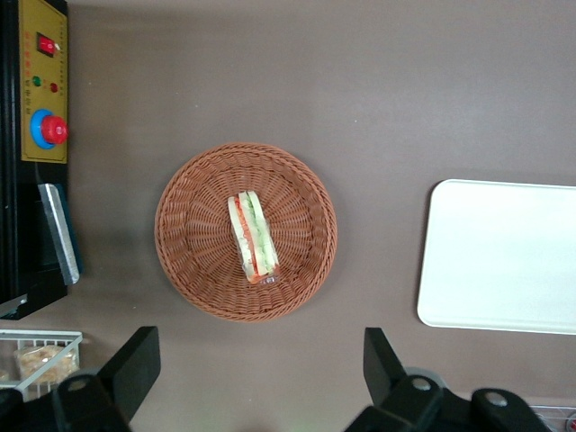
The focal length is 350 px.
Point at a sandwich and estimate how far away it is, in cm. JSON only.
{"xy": [258, 256], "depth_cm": 50.7}
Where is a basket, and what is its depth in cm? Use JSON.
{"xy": [196, 249], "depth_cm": 60.9}
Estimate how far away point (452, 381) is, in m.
0.65
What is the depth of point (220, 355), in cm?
65.3
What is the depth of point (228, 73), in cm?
57.4
